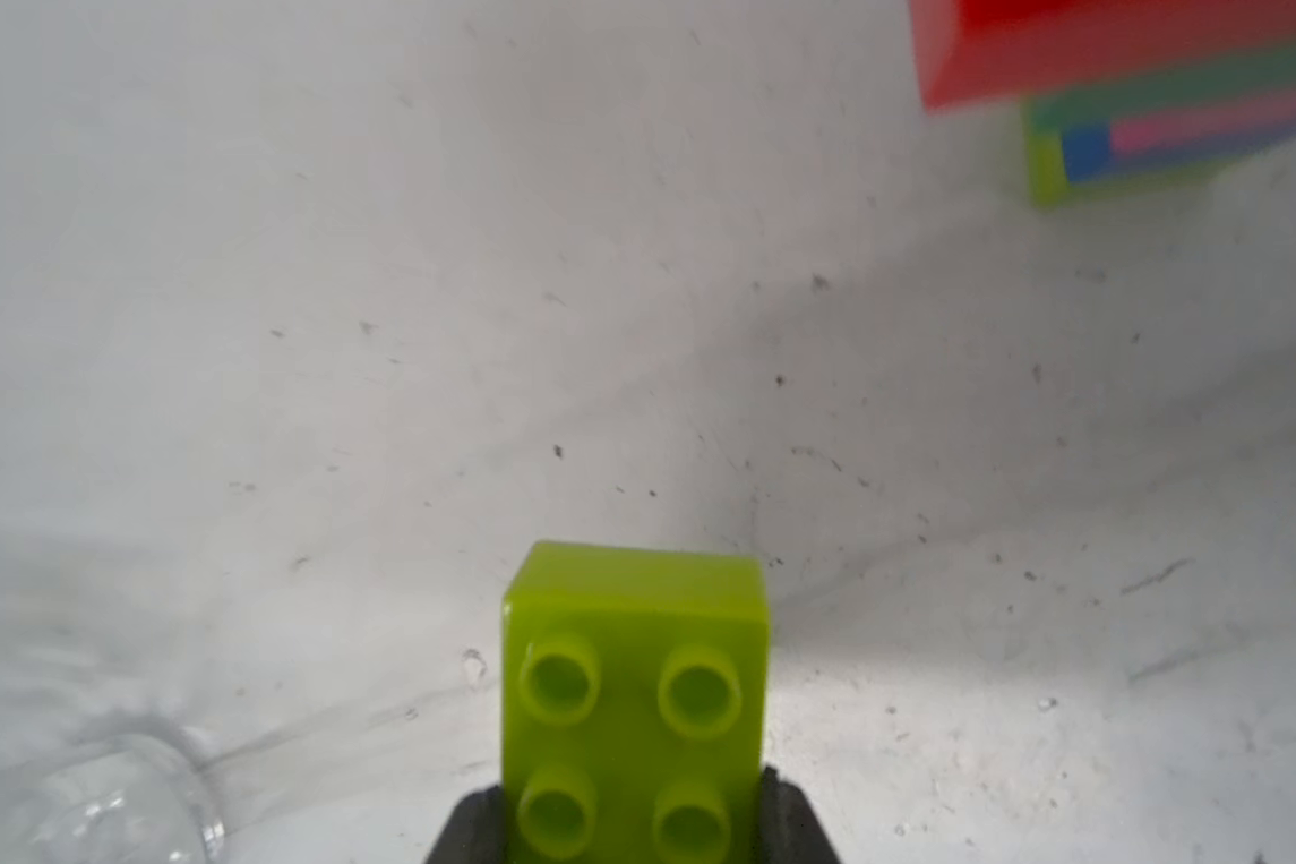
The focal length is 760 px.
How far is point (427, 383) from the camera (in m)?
0.174
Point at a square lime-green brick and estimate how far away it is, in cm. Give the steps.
Position in the image: (638, 632)
Endpoints: (511, 810), (755, 811)
Apparent size = sqrt((755 - 511)**2 + (811 - 810)**2) = 244 px
Real size ~ 2.8 cm
Distance = focal length * real size / apparent size = 760 * 2.8 / 244 = 8.7 cm
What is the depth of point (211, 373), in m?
0.187
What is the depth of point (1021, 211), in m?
0.146
